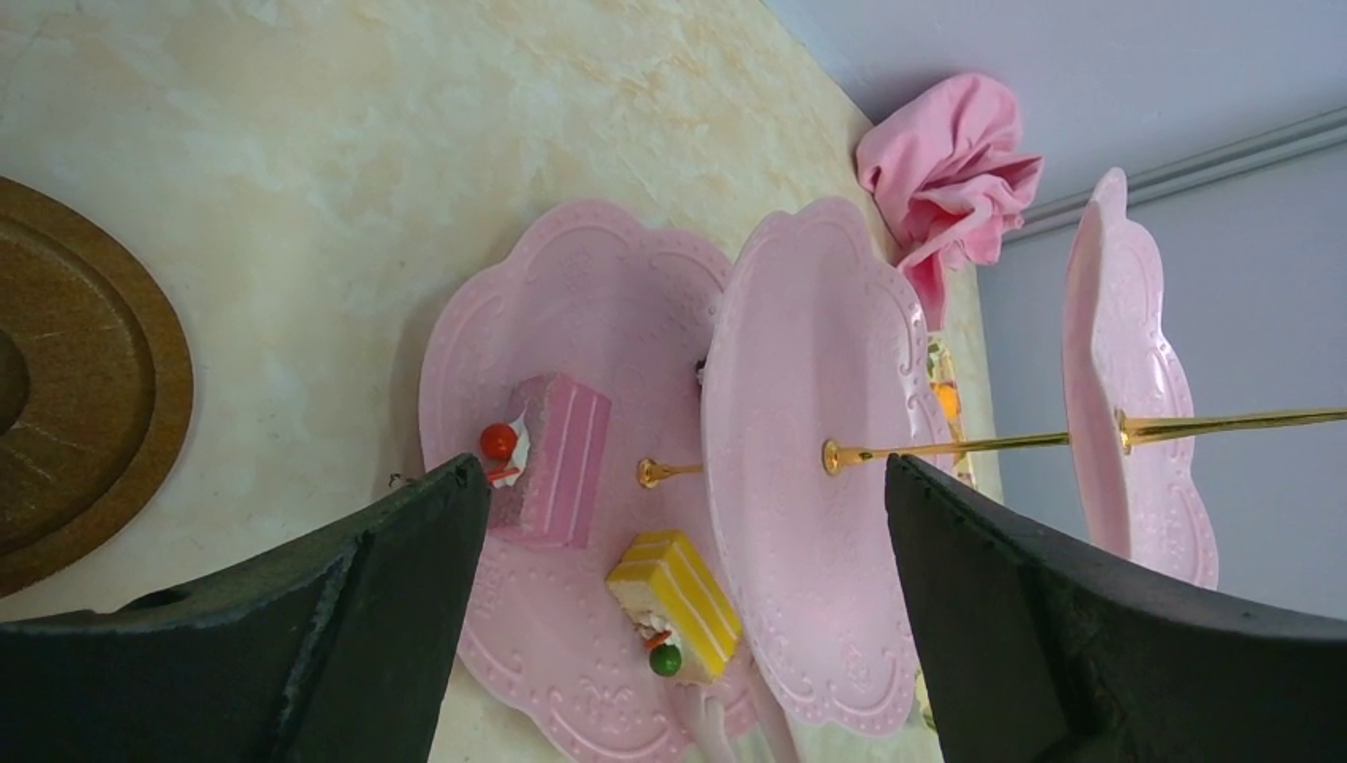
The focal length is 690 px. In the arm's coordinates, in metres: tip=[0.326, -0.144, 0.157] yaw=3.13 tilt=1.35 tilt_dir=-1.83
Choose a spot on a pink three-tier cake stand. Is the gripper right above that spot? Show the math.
Pink three-tier cake stand: pixel (615, 301)
Going straight down, the gripper lands at: (387, 535)
Gap right in the picture ≈ 0.093 m
Gap up in the picture ≈ 0.125 m
Picture right, in the arm's axes = (cos(yaw), sin(yaw)) = (cos(3.13), sin(3.13)) = (-1.000, 0.012)
Picture up, in the arm's axes = (-sin(yaw), cos(yaw)) = (-0.012, -1.000)
Move = gap right × picture right + gap up × picture up = 0.093 × (-1.000, 0.012) + 0.125 × (-0.012, -1.000) = (-0.095, -0.124) m
New position = tip + move = (0.326, -0.144) + (-0.095, -0.124) = (0.231, -0.268) m
Distance to move = √((-0.095)² + (-0.124)²) = 0.156 m
Lined up (within 0.02 m)? 0.156 ≥ 0.02, so no
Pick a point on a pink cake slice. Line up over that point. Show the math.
Pink cake slice: pixel (545, 504)
Going straight down, the gripper lands at: (387, 535)
Gap right in the picture ≈ 0.045 m
Gap up in the picture ≈ 0.015 m
Picture right, in the arm's axes = (cos(yaw), sin(yaw)) = (cos(3.13), sin(3.13)) = (-1.000, 0.012)
Picture up, in the arm's axes = (-sin(yaw), cos(yaw)) = (-0.012, -1.000)
Move = gap right × picture right + gap up × picture up = 0.045 × (-1.000, 0.012) + 0.015 × (-0.012, -1.000) = (-0.045, -0.014) m
New position = tip + move = (0.326, -0.144) + (-0.045, -0.014) = (0.281, -0.158) m
Distance to move = √((-0.045)² + (-0.014)²) = 0.047 m
Lined up before the move (within 0.02 m)? 0.047 ≥ 0.02, so no
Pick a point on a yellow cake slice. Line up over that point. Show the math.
Yellow cake slice: pixel (661, 584)
Going straight down, the gripper lands at: (387, 535)
Gap right in the picture ≈ 0.111 m
Gap up in the picture ≈ -0.010 m
Picture right, in the arm's axes = (cos(yaw), sin(yaw)) = (cos(3.13), sin(3.13)) = (-1.000, 0.012)
Picture up, in the arm's axes = (-sin(yaw), cos(yaw)) = (-0.012, -1.000)
Move = gap right × picture right + gap up × picture up = 0.111 × (-1.000, 0.012) + (-0.010) × (-0.012, -1.000) = (-0.111, 0.011) m
New position = tip + move = (0.326, -0.144) + (-0.111, 0.011) = (0.215, -0.133) m
Distance to move = √((-0.111)² + 0.011²) = 0.112 m
Lined up before the move (within 0.02 m)? 0.112 ≥ 0.02, so no
